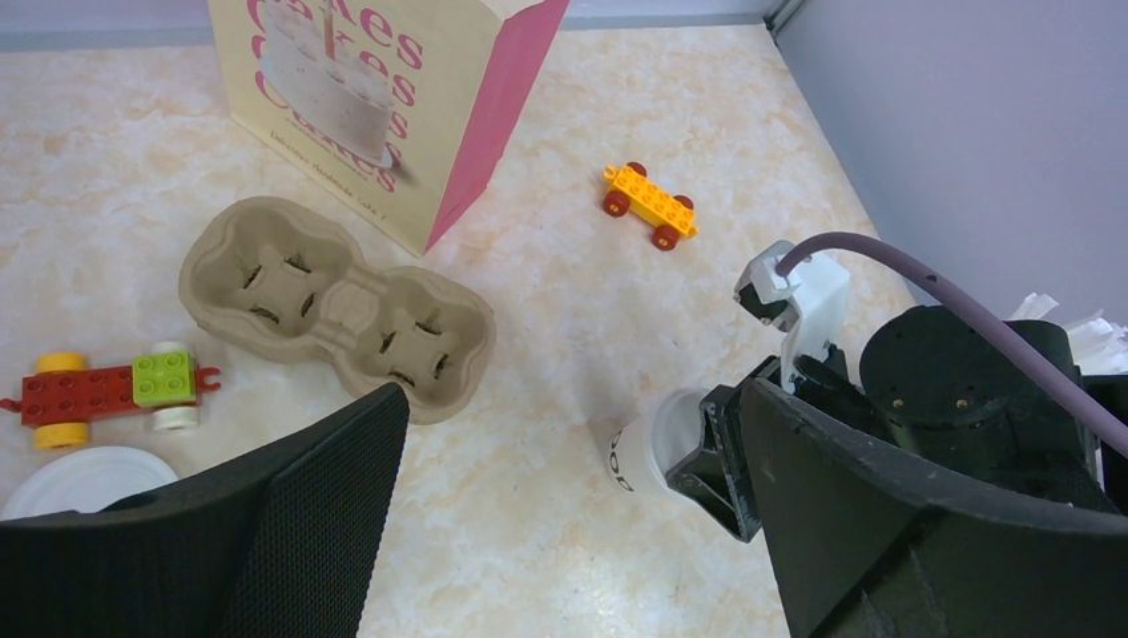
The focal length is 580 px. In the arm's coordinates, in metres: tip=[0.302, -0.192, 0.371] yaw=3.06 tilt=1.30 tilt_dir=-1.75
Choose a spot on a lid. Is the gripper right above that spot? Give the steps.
Lid: at (100, 475)
Where the gripper would land: (418, 514)
Error right in the image ≈ -0.210 m
Error up in the image ≈ 0.014 m
Image right, in the arm's axes = (cos(yaw), sin(yaw)) = (cos(3.06), sin(3.06)) = (-0.997, 0.082)
Image up, in the arm's axes = (-sin(yaw), cos(yaw)) = (-0.082, -0.997)
Move = error right × image right + error up × image up = -0.210 × (-0.997, 0.082) + 0.014 × (-0.082, -0.997) = (0.208, -0.031) m
Target = tip + move = (0.302, -0.192) + (0.208, -0.031) = (0.510, -0.223) m
Length of the move = √(0.208² + (-0.031)²) = 0.210 m
Lined up (within 0.02 m)? 0.210 ≥ 0.02, so no
